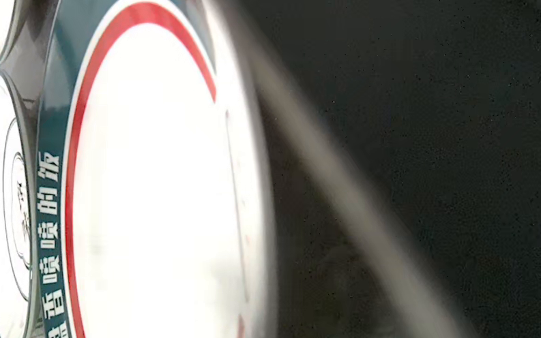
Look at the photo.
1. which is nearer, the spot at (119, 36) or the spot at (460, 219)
the spot at (460, 219)
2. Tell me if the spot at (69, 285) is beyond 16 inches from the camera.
no
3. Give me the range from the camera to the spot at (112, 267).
7.2 inches
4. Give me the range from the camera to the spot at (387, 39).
4.2 inches
